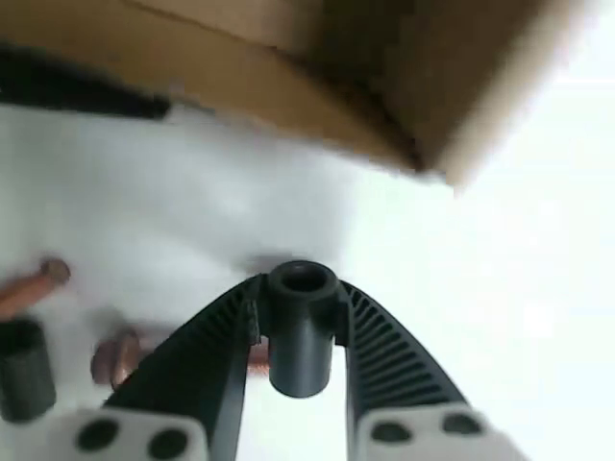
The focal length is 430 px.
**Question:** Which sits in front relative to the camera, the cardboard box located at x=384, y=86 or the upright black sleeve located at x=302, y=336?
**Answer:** the cardboard box

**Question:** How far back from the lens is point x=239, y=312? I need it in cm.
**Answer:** 11.1 cm

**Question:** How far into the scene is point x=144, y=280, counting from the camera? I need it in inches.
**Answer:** 5.5 in

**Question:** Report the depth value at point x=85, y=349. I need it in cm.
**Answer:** 15.8 cm

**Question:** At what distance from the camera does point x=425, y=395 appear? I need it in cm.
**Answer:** 8.7 cm

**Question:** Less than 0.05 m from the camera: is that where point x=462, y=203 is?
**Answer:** no

